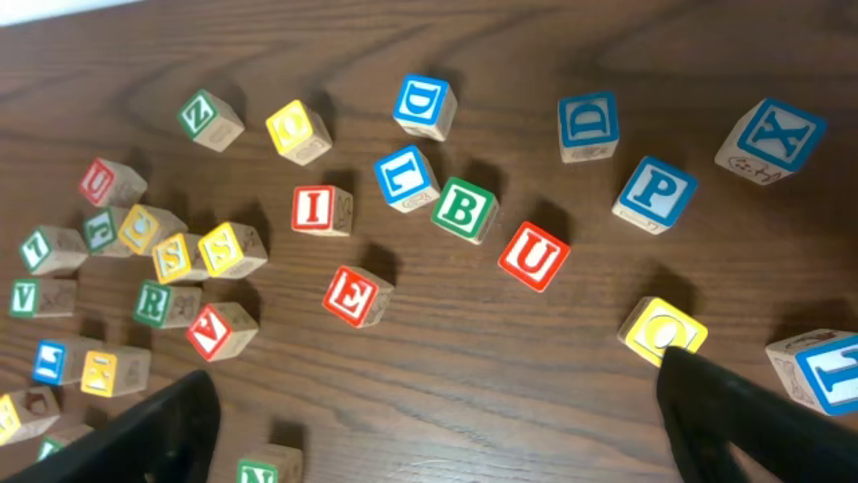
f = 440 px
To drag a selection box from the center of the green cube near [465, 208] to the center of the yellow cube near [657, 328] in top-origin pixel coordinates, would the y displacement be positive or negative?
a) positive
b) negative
a) positive
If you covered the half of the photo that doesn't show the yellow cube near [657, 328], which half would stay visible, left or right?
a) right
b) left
a) right
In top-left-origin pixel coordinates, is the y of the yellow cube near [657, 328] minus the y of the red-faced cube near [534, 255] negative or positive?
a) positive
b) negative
a) positive
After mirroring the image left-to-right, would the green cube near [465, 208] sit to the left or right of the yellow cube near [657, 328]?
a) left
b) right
b) right
